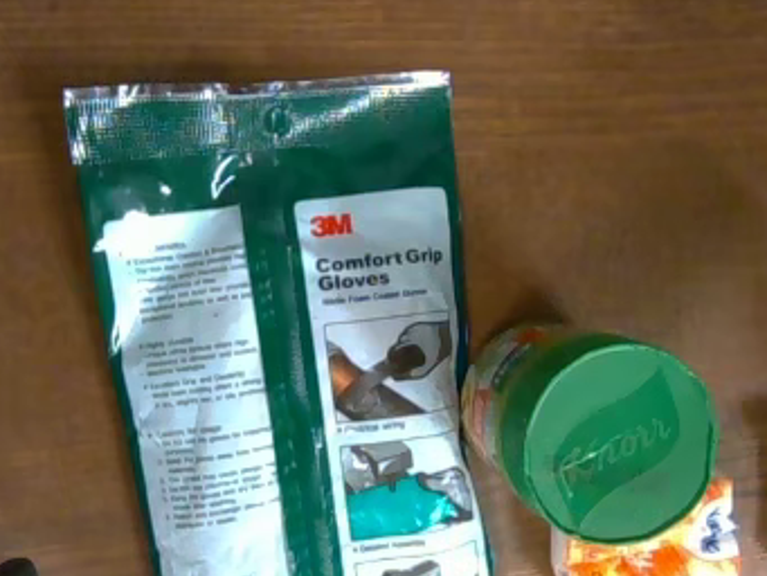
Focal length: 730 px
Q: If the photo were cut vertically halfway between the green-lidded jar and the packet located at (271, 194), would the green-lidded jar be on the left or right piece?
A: Right.
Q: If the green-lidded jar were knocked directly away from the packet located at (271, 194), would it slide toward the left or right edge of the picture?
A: Right.
